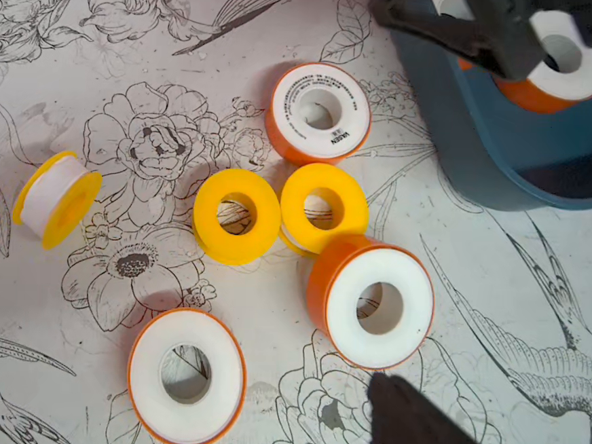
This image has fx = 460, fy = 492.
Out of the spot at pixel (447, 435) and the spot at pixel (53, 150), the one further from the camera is the spot at pixel (53, 150).
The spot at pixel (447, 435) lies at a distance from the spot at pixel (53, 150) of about 0.304 m.
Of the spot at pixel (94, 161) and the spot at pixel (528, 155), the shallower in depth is the spot at pixel (94, 161).
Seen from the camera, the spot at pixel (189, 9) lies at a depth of 0.351 m.
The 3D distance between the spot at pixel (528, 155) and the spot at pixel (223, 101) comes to 0.229 m.
